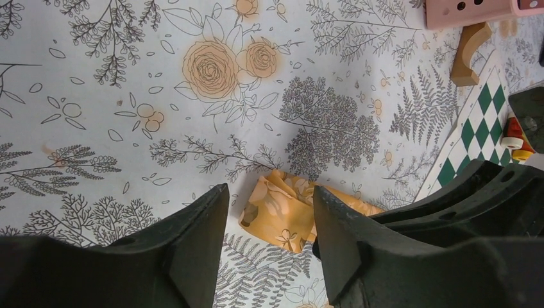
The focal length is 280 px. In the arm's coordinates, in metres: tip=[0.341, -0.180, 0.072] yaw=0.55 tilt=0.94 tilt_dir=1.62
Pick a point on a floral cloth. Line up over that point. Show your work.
Floral cloth: at (276, 217)
Going straight down, the gripper lands at: (223, 176)
Offset right in the picture ≈ 0.025 m
Offset up in the picture ≈ -0.026 m
Picture right, in the arm's axes = (cos(yaw), sin(yaw)) = (cos(0.55), sin(0.55)) = (0.853, 0.523)
Picture up, in the arm's axes = (-sin(yaw), cos(yaw)) = (-0.523, 0.853)
Move = offset right × picture right + offset up × picture up = 0.025 × (0.853, 0.523) + (-0.026) × (-0.523, 0.853) = (0.035, -0.009) m
New position = tip + move = (0.341, -0.180) + (0.035, -0.009) = (0.376, -0.189) m
Length of the move = √(0.035² + (-0.009)²) = 0.036 m
Lined up before the move (within 0.02 m)? 0.036 ≥ 0.02, so no
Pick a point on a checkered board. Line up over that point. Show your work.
Checkered board: at (473, 142)
Going straight down, the gripper lands at: (223, 176)
Offset right in the picture ≈ 0.397 m
Offset up in the picture ≈ 0.020 m
Picture right, in the arm's axes = (cos(yaw), sin(yaw)) = (cos(0.55), sin(0.55)) = (0.853, 0.523)
Picture up, in the arm's axes = (-sin(yaw), cos(yaw)) = (-0.523, 0.853)
Move = offset right × picture right + offset up × picture up = 0.397 × (0.853, 0.523) + 0.020 × (-0.523, 0.853) = (0.328, 0.225) m
New position = tip + move = (0.341, -0.180) + (0.328, 0.225) = (0.669, 0.045) m
Length of the move = √(0.328² + 0.225²) = 0.398 m
Lined up before the move (within 0.02 m)? 0.398 ≥ 0.02, so no
